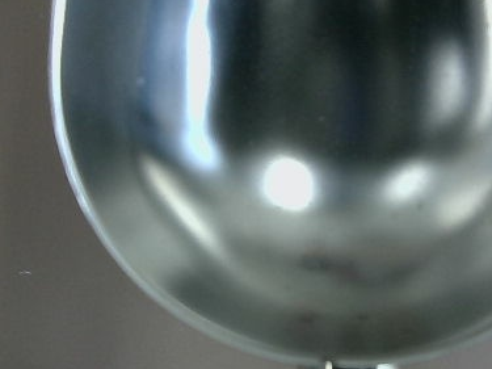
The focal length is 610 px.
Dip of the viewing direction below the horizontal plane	68°
